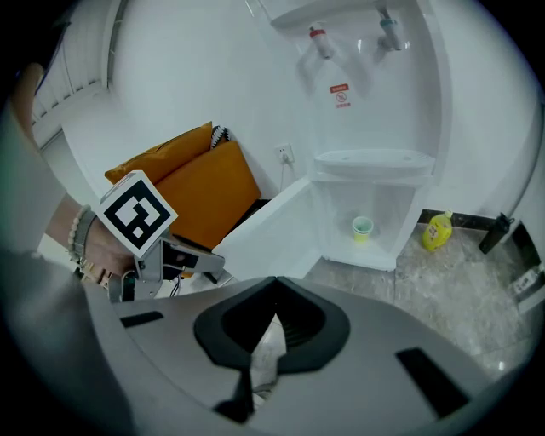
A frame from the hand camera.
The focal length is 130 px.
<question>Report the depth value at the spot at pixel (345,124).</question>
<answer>About 0.200 metres</answer>
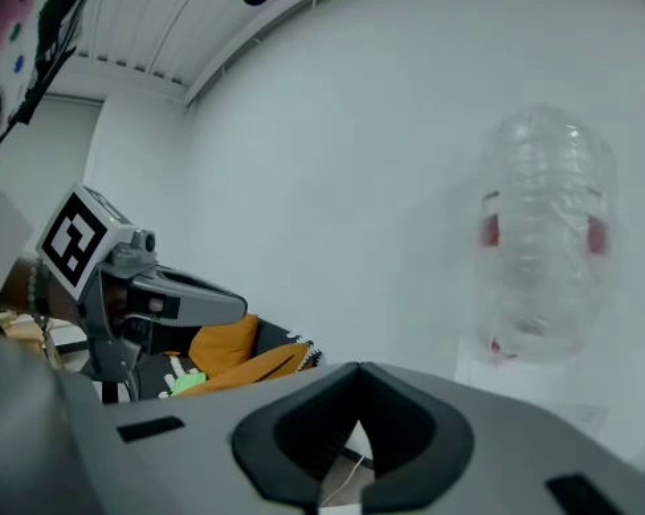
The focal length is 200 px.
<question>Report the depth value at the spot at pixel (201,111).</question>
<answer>About 1.753 metres</answer>
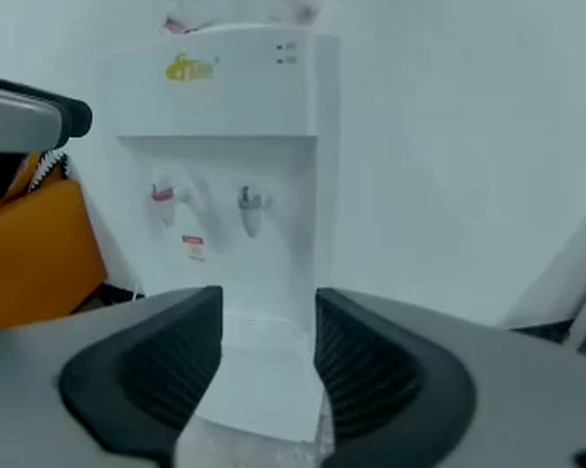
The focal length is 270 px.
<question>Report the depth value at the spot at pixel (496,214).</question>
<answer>About 0.567 metres</answer>
